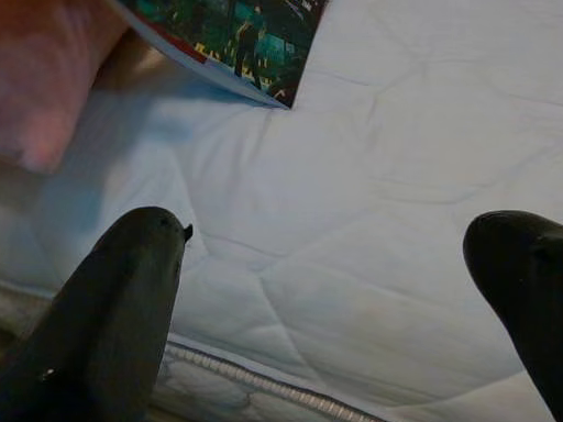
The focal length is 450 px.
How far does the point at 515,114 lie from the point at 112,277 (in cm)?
27.7

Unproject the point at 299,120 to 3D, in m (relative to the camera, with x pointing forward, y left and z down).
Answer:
(0.301, -0.012, -0.061)

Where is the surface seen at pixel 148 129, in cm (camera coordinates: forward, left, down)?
(32.1, 9.5, -5.9)

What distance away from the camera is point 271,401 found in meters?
0.314

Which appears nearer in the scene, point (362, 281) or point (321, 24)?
point (362, 281)

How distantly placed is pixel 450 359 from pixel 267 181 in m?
0.145

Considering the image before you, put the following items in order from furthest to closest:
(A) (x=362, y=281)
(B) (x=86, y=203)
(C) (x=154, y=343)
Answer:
(B) (x=86, y=203) → (A) (x=362, y=281) → (C) (x=154, y=343)

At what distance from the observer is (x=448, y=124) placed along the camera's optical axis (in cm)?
27.9

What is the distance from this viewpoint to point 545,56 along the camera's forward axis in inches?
11.80

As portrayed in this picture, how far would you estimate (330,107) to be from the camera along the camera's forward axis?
304mm

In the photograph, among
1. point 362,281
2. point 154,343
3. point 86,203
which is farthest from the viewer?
point 86,203

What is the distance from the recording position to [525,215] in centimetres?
8.8

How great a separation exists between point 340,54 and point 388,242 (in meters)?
0.164

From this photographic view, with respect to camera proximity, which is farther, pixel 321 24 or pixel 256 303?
pixel 321 24

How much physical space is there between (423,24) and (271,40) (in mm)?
123

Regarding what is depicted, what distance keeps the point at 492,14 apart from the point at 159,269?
13.95 inches

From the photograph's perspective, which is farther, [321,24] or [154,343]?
[321,24]

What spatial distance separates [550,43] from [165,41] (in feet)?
0.881

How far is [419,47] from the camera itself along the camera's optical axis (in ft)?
1.072

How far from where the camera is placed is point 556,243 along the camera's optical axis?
7.4 cm

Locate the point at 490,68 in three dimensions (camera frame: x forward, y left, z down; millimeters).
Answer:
(301, -146, -99)

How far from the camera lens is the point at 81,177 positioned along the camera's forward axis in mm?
318

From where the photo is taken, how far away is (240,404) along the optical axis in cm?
33.8
